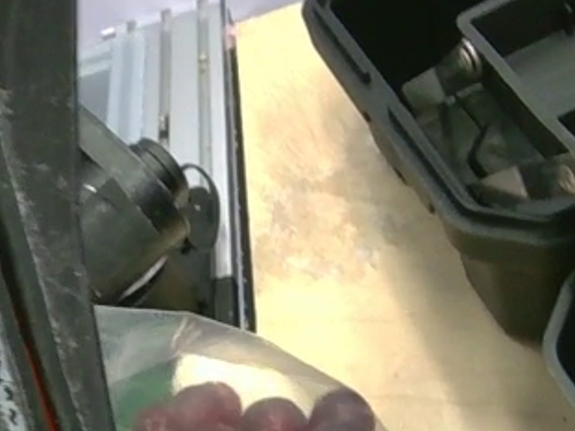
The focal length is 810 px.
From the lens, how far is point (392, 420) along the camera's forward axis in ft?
1.277

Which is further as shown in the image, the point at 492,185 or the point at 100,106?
the point at 100,106

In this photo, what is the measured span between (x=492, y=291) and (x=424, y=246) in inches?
3.12

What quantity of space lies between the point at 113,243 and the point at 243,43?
300 mm

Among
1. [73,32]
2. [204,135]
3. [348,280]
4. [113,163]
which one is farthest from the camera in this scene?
[204,135]

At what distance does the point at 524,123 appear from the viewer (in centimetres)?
29.3

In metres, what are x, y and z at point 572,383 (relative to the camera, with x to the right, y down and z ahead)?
(0.089, 0.054, 0.275)

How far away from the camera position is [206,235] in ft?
1.578

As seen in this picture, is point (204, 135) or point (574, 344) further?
point (204, 135)

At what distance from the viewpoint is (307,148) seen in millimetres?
517

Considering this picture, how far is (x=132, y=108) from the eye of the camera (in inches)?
23.05

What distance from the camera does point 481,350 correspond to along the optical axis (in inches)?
15.79

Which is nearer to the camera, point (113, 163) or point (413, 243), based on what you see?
point (113, 163)

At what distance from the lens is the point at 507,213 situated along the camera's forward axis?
0.309 m

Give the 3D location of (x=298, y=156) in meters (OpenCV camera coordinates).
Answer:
(0.005, -0.036, 0.516)

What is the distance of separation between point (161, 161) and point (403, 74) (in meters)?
0.165

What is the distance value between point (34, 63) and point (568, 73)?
253 millimetres

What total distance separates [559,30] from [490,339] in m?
0.147

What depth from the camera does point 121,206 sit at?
0.342 meters

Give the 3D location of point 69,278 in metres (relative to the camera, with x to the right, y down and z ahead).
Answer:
(-0.029, 0.008, 0.105)

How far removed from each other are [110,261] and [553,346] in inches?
6.84

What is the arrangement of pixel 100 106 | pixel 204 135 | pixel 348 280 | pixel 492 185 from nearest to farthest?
1. pixel 492 185
2. pixel 348 280
3. pixel 204 135
4. pixel 100 106

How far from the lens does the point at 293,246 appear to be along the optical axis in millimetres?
472
